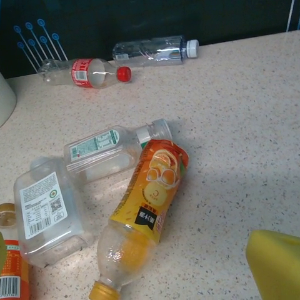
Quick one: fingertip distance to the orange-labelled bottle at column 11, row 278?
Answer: approximately 24.7 centimeters
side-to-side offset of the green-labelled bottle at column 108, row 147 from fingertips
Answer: left by 2.1 centimeters
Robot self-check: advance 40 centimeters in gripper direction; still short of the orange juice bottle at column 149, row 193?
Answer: no
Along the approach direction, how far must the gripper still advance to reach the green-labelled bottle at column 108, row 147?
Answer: approximately 24.7 centimeters
